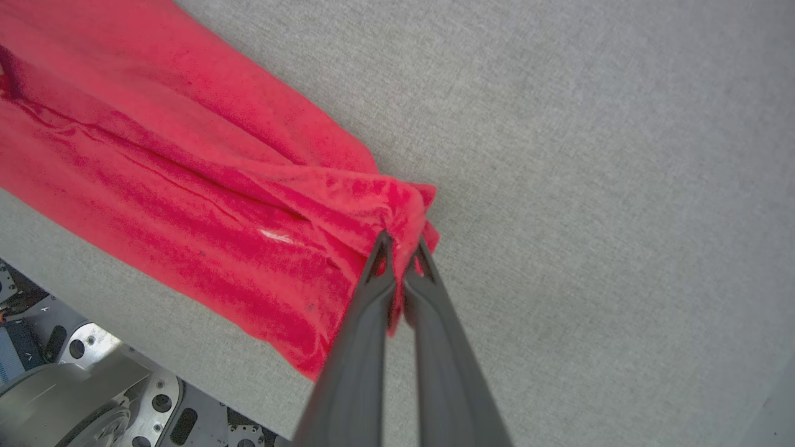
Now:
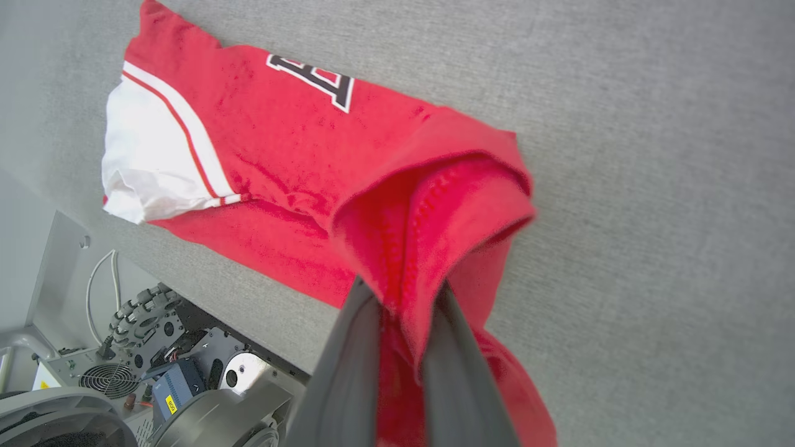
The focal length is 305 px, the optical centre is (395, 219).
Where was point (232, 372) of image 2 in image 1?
[78, 342]
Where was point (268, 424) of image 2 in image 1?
[119, 403]
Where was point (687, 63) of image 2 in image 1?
[559, 164]
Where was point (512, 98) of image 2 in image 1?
[418, 154]
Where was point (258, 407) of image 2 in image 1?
[109, 385]
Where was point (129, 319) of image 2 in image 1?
out of view
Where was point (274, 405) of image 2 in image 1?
[129, 382]
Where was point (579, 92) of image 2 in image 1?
[474, 165]
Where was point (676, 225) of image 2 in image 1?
[518, 292]
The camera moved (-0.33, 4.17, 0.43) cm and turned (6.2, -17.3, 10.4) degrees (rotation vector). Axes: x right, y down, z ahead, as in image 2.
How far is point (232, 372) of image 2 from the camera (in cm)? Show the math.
In image 1: (78, 342)
Lens distortion: too large to triangulate
Depth by eye ~ 49.5 cm
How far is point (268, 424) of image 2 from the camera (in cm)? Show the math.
In image 1: (119, 403)
Lens distortion: too large to triangulate
Depth by eye ~ 40.7 cm
